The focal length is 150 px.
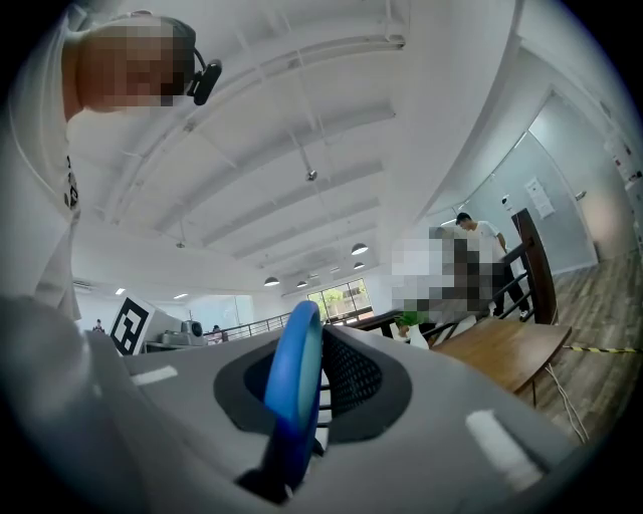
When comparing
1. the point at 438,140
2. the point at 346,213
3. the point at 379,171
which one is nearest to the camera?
the point at 438,140

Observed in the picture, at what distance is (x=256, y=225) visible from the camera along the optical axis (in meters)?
4.26

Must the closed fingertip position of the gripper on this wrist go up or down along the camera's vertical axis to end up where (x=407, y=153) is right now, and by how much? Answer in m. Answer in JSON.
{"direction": "up", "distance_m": 1.850}

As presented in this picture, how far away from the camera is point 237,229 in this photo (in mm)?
3956

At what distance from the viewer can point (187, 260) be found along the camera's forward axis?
3.94 m

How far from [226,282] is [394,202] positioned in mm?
6231

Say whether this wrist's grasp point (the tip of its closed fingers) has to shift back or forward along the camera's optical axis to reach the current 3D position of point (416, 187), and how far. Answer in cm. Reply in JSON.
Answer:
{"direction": "forward", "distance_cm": 234.3}

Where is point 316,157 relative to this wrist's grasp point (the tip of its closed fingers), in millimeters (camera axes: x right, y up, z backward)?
(-32, 1967, -2677)

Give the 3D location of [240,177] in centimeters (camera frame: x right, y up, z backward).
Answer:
(-140.9, 134.4, -240.5)

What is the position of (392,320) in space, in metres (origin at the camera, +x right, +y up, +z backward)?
(0.473, -0.446, -0.876)

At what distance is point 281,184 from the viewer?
3236 millimetres

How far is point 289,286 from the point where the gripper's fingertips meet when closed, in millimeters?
7951

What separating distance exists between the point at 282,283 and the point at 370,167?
6601 mm

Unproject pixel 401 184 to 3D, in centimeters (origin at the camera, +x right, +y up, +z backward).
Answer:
(182.6, 149.9, -297.1)

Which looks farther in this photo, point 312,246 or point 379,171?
point 312,246

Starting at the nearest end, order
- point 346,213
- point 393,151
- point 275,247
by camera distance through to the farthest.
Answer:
point 393,151
point 346,213
point 275,247

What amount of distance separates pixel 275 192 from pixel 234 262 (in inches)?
141.12

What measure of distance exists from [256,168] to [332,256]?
5.62 meters

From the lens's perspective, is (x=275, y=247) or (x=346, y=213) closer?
(x=346, y=213)

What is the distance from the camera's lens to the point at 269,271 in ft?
23.26

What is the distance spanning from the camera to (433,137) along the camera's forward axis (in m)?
1.47

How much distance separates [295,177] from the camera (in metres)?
3.16

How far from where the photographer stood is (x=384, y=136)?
8.334ft

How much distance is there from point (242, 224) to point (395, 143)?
4.15 metres

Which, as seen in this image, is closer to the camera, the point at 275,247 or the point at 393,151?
the point at 393,151

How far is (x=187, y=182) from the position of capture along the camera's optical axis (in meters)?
2.18

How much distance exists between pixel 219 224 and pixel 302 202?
94.82 inches
